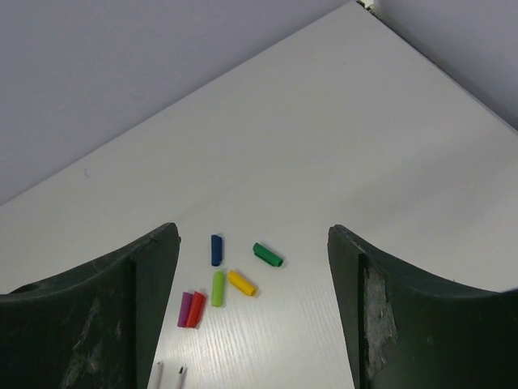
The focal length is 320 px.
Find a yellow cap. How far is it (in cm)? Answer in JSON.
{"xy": [235, 277], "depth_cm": 38.1}
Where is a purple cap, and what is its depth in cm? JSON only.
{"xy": [188, 296], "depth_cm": 39.5}
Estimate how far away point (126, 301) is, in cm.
9.6
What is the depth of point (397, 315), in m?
0.071
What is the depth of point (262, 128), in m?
0.508
